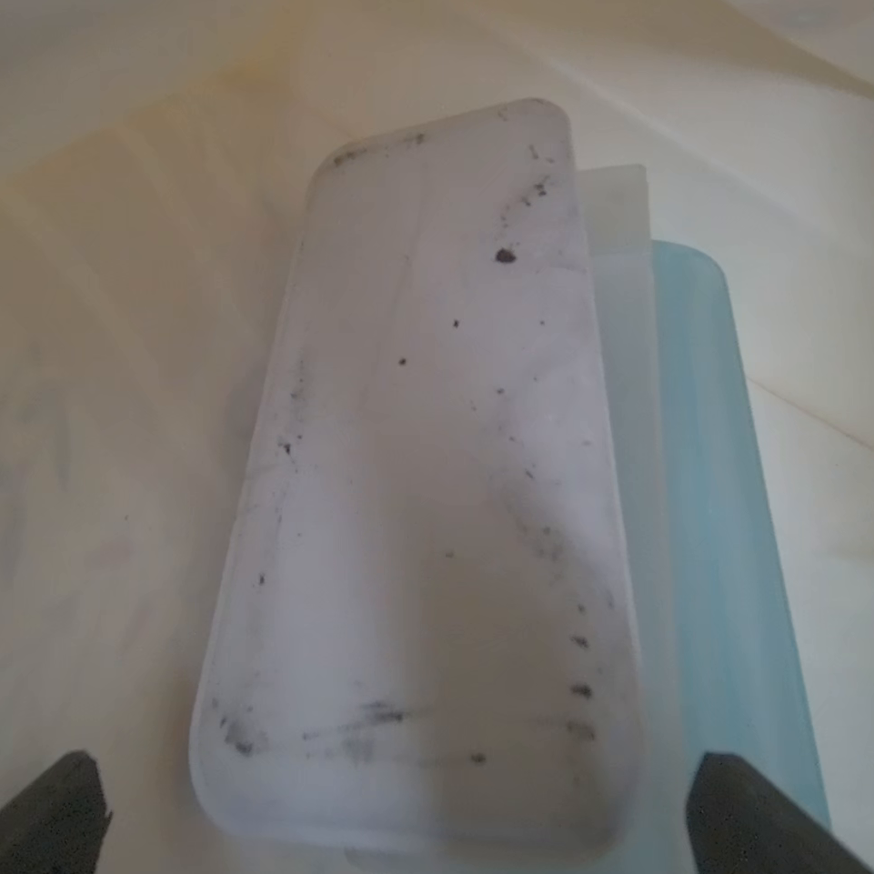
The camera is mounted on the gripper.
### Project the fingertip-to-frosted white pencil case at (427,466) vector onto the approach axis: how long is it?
46 mm

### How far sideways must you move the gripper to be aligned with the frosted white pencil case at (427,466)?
5 mm to the right

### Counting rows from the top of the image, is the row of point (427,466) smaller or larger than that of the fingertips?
smaller

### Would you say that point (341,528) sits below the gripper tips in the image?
no

